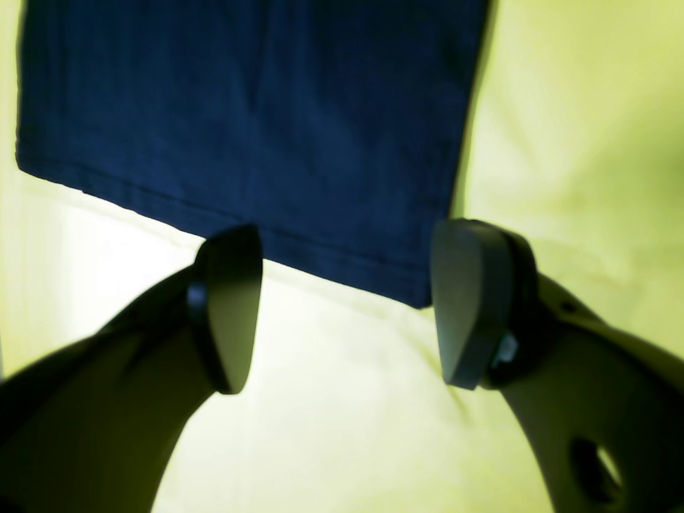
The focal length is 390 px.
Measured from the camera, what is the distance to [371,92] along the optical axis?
0.641 ft

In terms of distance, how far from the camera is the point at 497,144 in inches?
6.60

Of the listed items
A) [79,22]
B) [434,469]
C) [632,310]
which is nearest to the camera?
[632,310]

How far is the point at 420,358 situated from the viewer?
7.95 inches

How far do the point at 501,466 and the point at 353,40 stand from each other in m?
0.226

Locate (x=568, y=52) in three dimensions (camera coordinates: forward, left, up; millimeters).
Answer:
(148, -89, 80)

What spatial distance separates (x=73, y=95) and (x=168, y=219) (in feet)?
0.510

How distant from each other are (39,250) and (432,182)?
44.0 centimetres

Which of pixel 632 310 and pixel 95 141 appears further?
pixel 95 141

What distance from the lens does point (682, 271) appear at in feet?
0.458

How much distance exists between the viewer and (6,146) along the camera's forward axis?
0.430m

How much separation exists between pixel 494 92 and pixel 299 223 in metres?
0.124

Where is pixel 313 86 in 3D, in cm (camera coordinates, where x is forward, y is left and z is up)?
(21.3, 1.5, 9.3)

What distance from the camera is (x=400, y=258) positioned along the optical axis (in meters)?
0.201

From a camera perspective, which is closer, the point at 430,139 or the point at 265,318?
the point at 430,139

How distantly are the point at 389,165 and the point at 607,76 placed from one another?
9.6cm

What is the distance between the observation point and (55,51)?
13.62 inches

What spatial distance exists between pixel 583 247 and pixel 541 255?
0.016 metres

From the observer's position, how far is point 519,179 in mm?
165

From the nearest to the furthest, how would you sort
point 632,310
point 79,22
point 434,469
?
point 632,310, point 434,469, point 79,22

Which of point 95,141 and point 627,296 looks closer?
point 627,296

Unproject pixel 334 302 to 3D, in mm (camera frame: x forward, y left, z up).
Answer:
(226, 4, -27)

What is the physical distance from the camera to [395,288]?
8.07 inches
